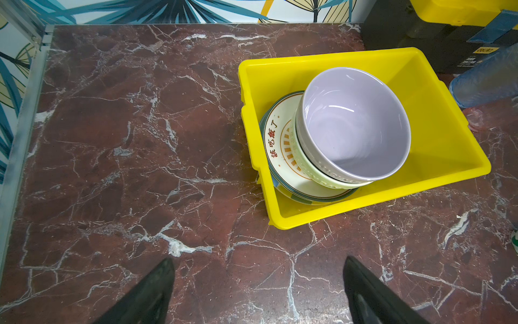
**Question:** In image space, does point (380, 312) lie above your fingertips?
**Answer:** no

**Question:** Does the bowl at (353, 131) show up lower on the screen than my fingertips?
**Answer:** no

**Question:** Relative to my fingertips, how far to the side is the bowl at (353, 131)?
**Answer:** 15.7 centimetres right

